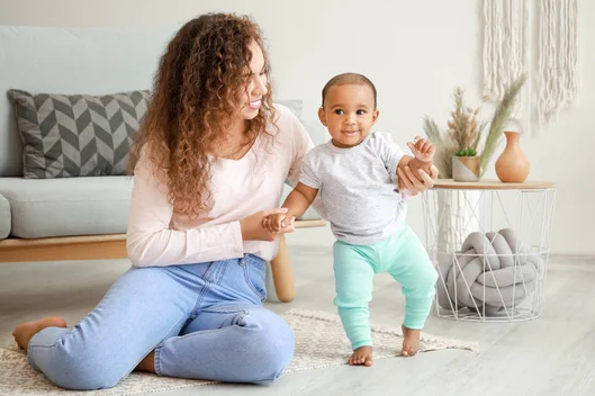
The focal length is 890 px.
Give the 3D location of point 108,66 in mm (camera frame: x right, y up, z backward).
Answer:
(-658, 457, -3101)

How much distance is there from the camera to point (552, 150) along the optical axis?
3.36m

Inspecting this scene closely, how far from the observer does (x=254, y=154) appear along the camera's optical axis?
1.95 meters

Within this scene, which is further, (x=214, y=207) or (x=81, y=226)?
(x=81, y=226)

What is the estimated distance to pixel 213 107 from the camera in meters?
1.84

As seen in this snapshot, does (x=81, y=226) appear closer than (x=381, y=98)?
Yes

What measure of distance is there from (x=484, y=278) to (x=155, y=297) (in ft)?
3.21

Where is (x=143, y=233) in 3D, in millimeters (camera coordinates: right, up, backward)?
(-317, -73, -1831)

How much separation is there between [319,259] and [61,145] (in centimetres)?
131

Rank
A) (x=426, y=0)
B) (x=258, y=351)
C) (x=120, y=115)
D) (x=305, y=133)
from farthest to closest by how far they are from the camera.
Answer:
(x=426, y=0) → (x=120, y=115) → (x=305, y=133) → (x=258, y=351)

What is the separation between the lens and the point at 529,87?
11.0ft

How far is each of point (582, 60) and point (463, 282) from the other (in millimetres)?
1312

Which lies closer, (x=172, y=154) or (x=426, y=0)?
(x=172, y=154)

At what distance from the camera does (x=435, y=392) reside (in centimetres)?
168

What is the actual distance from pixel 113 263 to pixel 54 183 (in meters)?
1.29

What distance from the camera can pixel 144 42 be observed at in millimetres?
3211

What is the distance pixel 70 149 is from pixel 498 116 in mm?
1328

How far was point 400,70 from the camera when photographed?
142 inches

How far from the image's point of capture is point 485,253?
237cm

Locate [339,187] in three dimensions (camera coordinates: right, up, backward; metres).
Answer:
(0.09, 0.02, -1.91)

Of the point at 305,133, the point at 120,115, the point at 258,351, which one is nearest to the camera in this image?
the point at 258,351

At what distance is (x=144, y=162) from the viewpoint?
1.87 m

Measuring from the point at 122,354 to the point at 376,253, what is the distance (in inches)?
22.6
